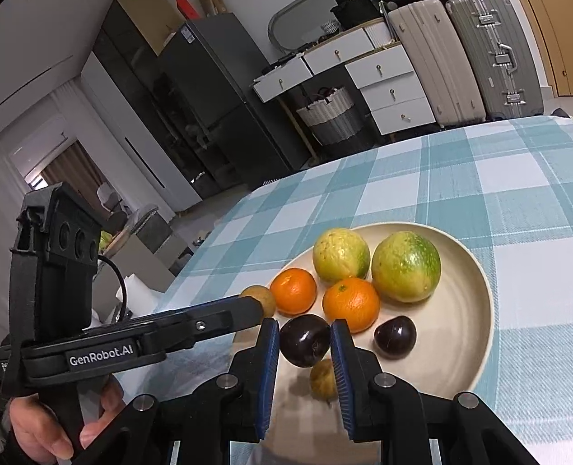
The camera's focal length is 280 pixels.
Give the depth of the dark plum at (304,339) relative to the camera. 12.1 cm.
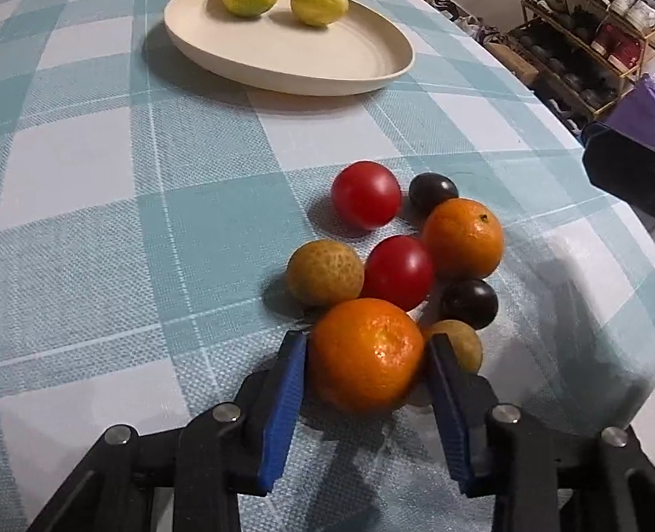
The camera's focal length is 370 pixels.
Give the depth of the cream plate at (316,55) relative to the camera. 28.9 cm.
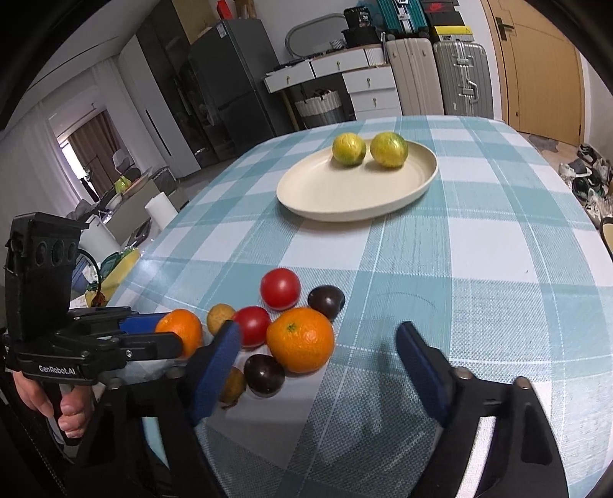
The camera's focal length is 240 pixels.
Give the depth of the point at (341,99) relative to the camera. 167.5 cm.
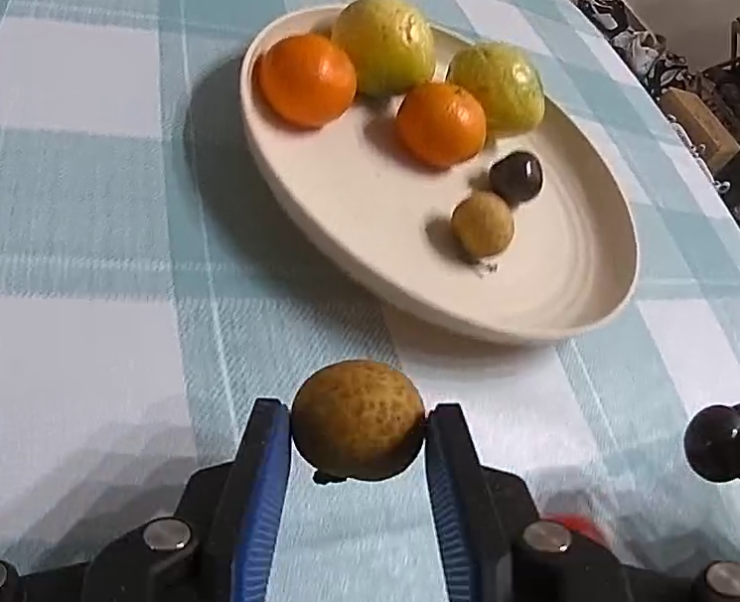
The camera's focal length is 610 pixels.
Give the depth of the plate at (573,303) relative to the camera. 29.6 cm.
